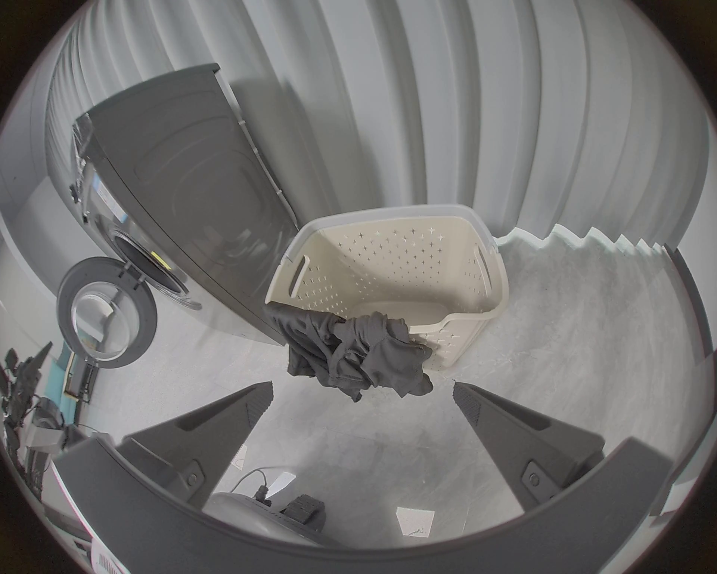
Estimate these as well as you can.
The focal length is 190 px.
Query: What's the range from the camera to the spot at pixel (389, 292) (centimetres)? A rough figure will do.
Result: About 62 cm.
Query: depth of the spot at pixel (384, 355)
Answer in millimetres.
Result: Estimated at 272 mm.
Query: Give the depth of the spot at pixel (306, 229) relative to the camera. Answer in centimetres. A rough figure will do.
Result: Close to 44 cm.
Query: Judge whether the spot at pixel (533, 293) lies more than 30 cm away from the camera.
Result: Yes.
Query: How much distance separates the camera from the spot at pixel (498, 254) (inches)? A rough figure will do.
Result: Roughly 10 in.
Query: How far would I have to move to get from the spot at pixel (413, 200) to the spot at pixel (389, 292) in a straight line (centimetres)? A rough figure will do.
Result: It's about 36 cm.
